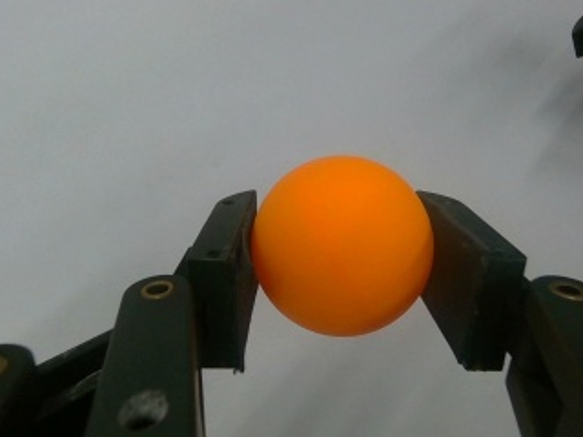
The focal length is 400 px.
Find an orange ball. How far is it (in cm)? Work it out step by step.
Pixel: (341, 228)
Edge pixels: (278, 182), (404, 308)
Apparent size = √((404 − 278)² + (308 − 182)²) = 178 px
True size ≈ 4.0 cm
Distance from the camera = focal length × true size / apparent size = 400 × 4.0 / 178 = 9.0 cm
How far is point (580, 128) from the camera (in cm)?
25.4
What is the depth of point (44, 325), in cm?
16.7
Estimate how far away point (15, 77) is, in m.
0.24
